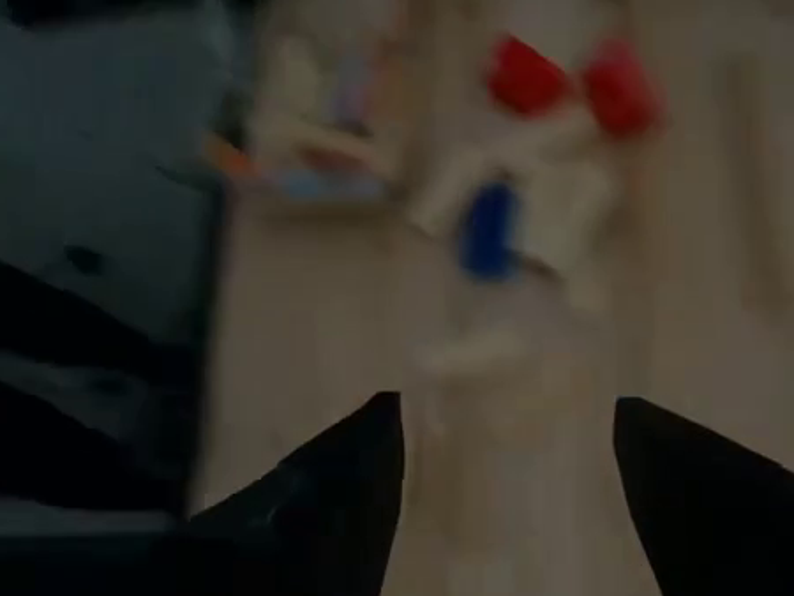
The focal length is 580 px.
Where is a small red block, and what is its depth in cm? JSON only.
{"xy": [526, 80], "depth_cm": 42.8}
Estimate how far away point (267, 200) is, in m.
0.454
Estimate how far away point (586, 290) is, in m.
0.404
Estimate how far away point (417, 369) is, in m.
0.417
